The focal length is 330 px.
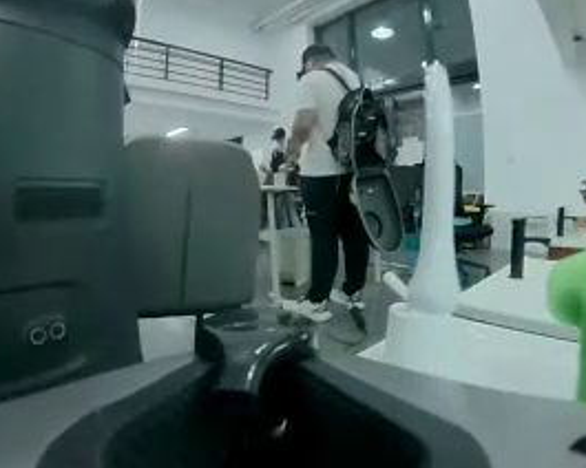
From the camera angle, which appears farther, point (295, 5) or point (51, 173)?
point (295, 5)

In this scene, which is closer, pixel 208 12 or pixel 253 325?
pixel 253 325

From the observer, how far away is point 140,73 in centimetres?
445.4

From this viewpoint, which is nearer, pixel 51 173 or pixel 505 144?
pixel 51 173

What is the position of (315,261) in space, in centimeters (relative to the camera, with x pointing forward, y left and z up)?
(184.0, -12.2, -15.3)

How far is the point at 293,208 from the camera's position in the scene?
2.388 m

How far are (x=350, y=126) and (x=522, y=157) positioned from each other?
134.74 inches

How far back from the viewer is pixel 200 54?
5033 mm

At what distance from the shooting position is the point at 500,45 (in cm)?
357.6

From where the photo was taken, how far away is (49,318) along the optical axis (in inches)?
13.21

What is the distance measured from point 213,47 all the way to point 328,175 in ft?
15.891

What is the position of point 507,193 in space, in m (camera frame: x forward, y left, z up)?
(3.936, -2.768, 0.463)

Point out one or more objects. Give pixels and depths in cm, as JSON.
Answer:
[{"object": "soap dispenser", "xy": [255, 400], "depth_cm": 9.2}]

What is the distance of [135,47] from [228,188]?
5073 mm

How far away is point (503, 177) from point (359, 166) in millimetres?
3363

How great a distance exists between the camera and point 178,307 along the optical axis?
743mm

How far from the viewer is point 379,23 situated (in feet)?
15.683

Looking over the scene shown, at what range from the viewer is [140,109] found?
463.9 cm
